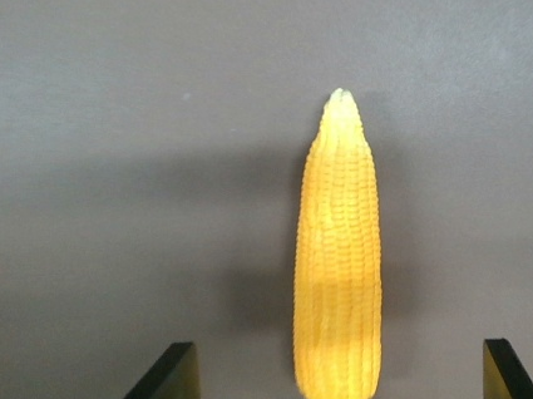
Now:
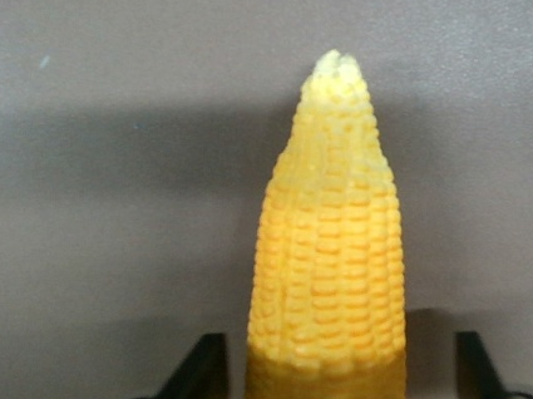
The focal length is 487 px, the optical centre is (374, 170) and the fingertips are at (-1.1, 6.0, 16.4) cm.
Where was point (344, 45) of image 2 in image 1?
[345, 85]
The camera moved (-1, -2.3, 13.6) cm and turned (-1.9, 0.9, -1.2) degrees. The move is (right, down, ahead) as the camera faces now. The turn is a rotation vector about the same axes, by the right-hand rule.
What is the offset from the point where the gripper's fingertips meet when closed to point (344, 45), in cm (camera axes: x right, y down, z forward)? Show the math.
Match in image 1: (345, 85)
Lens distortion: small, but the shift is too small to rely on once the turn is undone
Estimated depth ≈ 14.9 cm
Right of the camera = (x - centre x) × depth / focal length = (344 - 374) × 14.9 / 487 = -0.9 cm
Down from the camera = (y - centre y) × depth / focal length = (45 - 170) × 14.9 / 487 = -3.8 cm
Offset = (right, down, depth) - fingertips = (-0.9, -3.8, 14.9) - (-1.1, 6.0, 16.4) = (0.2, -9.8, -1.5) cm
Between the fingers? no
